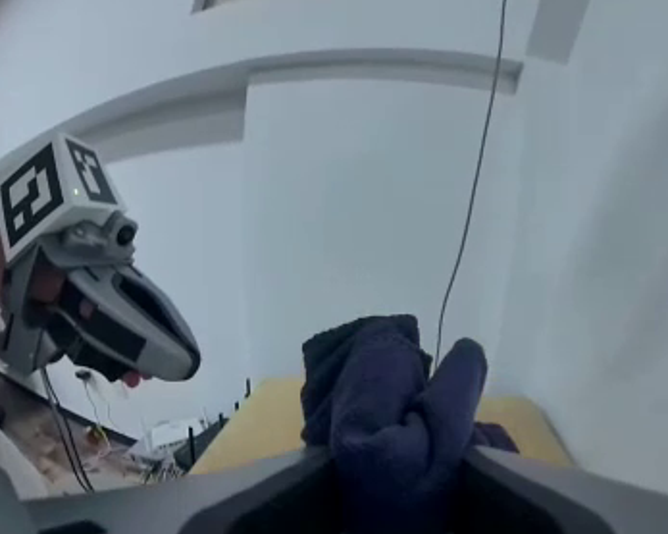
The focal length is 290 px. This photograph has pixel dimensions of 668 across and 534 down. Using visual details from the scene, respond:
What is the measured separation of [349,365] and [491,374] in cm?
70.5

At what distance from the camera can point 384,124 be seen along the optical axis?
667 mm

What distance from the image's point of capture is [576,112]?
1.439ft

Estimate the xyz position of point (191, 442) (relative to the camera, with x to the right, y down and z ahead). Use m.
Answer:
(-0.407, 0.458, 0.695)

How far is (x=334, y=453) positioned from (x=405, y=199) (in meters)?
0.656

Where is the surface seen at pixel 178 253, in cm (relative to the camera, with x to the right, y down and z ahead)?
(-54.5, -5.4, 100.0)

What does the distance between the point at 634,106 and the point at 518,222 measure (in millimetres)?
360

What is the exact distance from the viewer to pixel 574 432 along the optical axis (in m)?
0.350

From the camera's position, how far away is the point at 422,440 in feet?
0.289

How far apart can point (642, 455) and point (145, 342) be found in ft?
1.788

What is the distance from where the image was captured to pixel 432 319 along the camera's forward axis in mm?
707

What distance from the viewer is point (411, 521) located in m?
0.075

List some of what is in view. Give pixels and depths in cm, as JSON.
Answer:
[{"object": "cloth", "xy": [387, 450], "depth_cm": 8.4}]

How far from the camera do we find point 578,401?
1.180 feet

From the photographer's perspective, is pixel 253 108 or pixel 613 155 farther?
pixel 253 108

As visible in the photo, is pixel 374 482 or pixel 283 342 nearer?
pixel 374 482

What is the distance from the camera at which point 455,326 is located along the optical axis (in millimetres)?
693

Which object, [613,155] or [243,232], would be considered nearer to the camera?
[613,155]
